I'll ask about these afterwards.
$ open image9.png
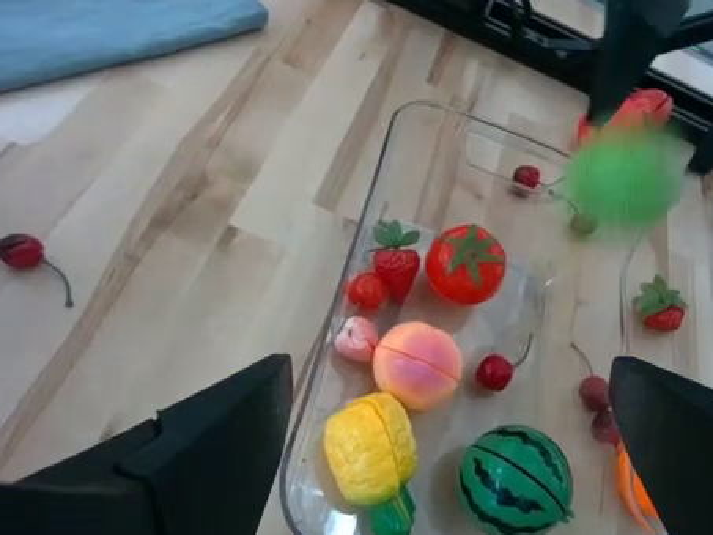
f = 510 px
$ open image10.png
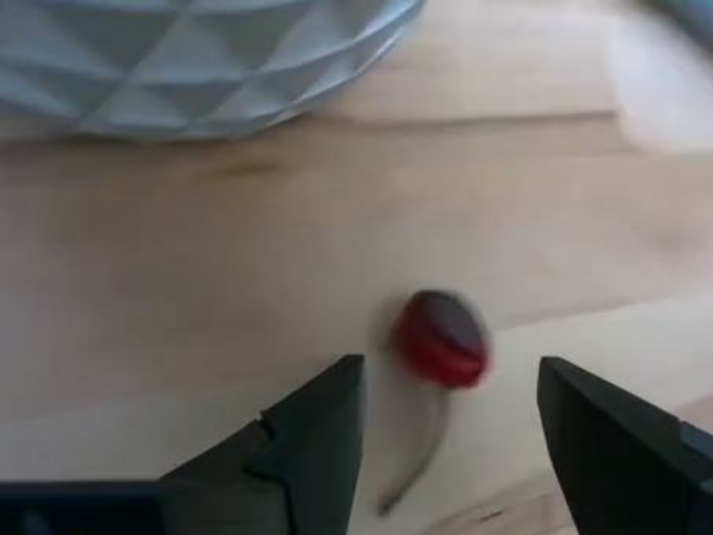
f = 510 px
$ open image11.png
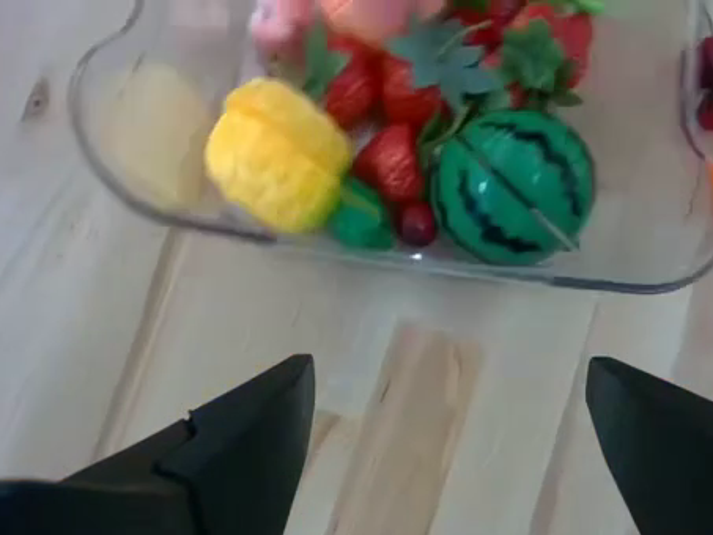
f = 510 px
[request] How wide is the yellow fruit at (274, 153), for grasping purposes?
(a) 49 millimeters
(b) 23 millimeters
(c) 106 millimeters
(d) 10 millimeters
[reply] a
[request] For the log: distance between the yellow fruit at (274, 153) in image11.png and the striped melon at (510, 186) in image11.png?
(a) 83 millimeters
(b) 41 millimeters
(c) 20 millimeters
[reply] a
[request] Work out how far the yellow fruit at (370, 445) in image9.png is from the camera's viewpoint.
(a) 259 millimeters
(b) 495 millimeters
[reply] a
